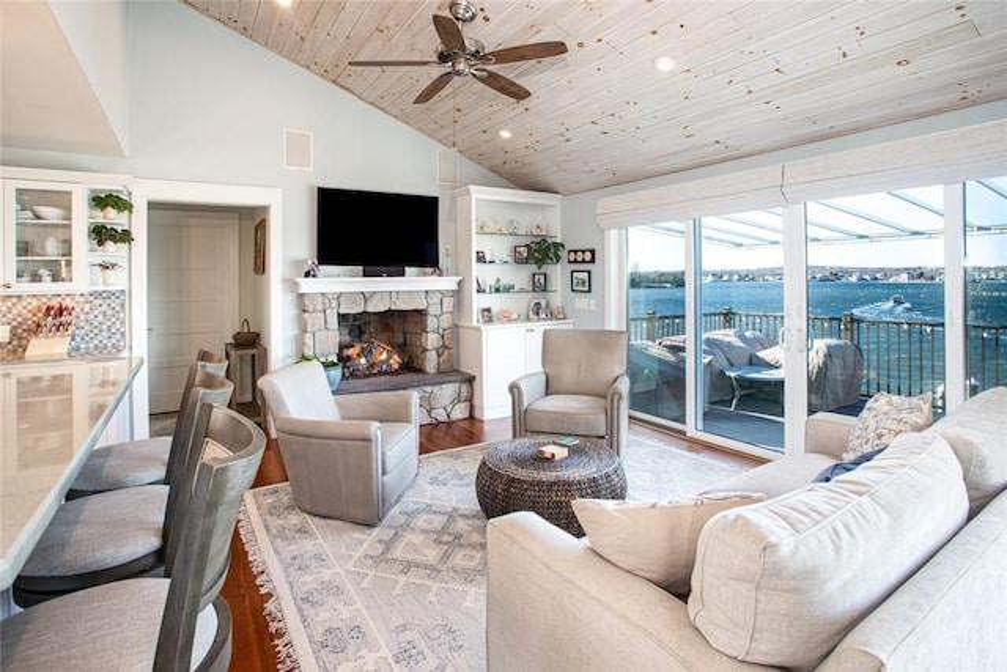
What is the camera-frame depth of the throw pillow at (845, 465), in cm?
201.6
